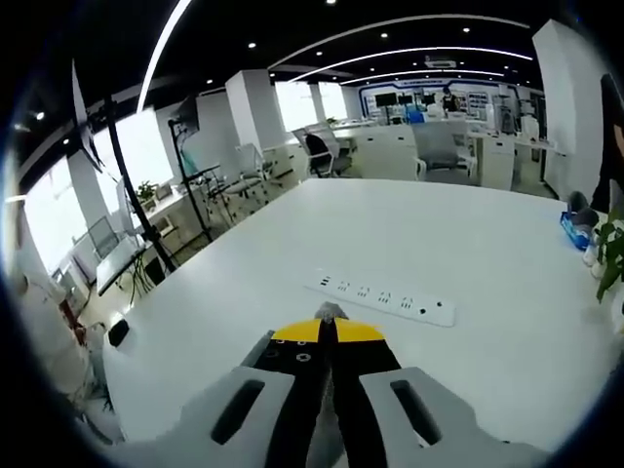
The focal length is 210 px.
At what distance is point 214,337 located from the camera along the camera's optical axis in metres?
0.320

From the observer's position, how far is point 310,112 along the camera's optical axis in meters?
5.426

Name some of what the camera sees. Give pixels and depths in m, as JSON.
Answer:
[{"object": "white power strip", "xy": [387, 299], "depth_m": 0.337}]

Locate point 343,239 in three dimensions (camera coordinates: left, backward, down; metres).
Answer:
(-0.054, -0.527, 0.028)

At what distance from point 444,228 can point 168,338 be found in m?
0.720

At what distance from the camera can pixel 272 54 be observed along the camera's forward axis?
3042 mm

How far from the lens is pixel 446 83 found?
4.549 m

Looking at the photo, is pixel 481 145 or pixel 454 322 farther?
pixel 481 145

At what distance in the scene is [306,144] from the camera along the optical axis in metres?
2.242

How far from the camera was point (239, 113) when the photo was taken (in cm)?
367.6

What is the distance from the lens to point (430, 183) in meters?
0.721

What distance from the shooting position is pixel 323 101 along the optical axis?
5652 millimetres

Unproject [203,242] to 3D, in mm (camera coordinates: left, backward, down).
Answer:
(1655, -2519, 194)

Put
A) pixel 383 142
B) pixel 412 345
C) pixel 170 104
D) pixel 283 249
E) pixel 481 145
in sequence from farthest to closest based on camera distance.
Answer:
pixel 170 104, pixel 383 142, pixel 481 145, pixel 283 249, pixel 412 345

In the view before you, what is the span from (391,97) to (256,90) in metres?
3.369

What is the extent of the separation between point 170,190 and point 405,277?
10.125ft

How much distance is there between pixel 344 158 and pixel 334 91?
16.677 ft

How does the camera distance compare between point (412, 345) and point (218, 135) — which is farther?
point (218, 135)
